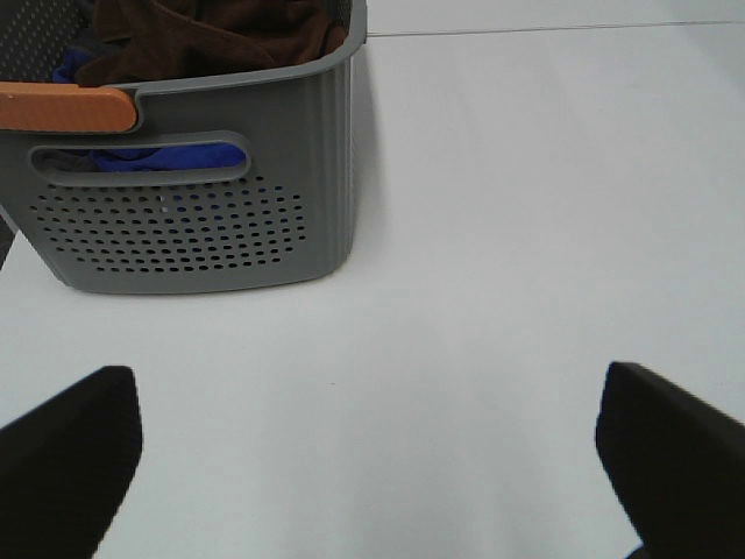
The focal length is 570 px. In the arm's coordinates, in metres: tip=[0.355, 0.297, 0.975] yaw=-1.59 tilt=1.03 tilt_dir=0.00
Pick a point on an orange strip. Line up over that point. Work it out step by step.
Orange strip: at (64, 107)
Going straight down, the gripper lands: below the picture
Error right in the picture ≈ -0.151 m
Error up in the picture ≈ 0.183 m
Picture right, in the arm's axes = (cos(yaw), sin(yaw)) = (cos(-1.59), sin(-1.59)) = (-0.019, -1.000)
Picture up, in the arm's axes = (-sin(yaw), cos(yaw)) = (1.000, -0.019)
Move = error right × picture right + error up × picture up = -0.151 × (-0.019, -1.000) + 0.183 × (1.000, -0.019) = (0.186, 0.148) m
Target = tip + move = (0.355, 0.297) + (0.186, 0.148) = (0.541, 0.445) m
Distance to move = √(0.186² + 0.148²) = 0.238 m
Lined up to begin with (within 0.02 m)? 0.238 ≥ 0.02, so no
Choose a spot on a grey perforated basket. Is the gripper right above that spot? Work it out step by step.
Grey perforated basket: at (198, 233)
Going straight down, the gripper lands: below the picture
Error right in the picture ≈ -0.114 m
Error up in the picture ≈ 0.196 m
Picture right, in the arm's axes = (cos(yaw), sin(yaw)) = (cos(-1.59), sin(-1.59)) = (-0.019, -1.000)
Picture up, in the arm's axes = (-sin(yaw), cos(yaw)) = (1.000, -0.019)
Move = error right × picture right + error up × picture up = -0.114 × (-0.019, -1.000) + 0.196 × (1.000, -0.019) = (0.198, 0.110) m
Target = tip + move = (0.355, 0.297) + (0.198, 0.110) = (0.553, 0.407) m
Distance to move = √(0.198² + 0.110²) = 0.227 m
Lined up (within 0.02 m)? 0.227 ≥ 0.02, so no
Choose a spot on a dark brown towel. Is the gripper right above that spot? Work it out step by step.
Dark brown towel: at (215, 35)
Going straight down, the gripper lands: below the picture
Error right in the picture ≈ -0.116 m
Error up in the picture ≈ 0.343 m
Picture right, in the arm's axes = (cos(yaw), sin(yaw)) = (cos(-1.59), sin(-1.59)) = (-0.019, -1.000)
Picture up, in the arm's axes = (-sin(yaw), cos(yaw)) = (1.000, -0.019)
Move = error right × picture right + error up × picture up = -0.116 × (-0.019, -1.000) + 0.343 × (1.000, -0.019) = (0.345, 0.109) m
Target = tip + move = (0.355, 0.297) + (0.345, 0.109) = (0.700, 0.406) m
Distance to move = √(0.345² + 0.109²) = 0.362 m
Lined up (within 0.02 m)? 0.362 ≥ 0.02, so no
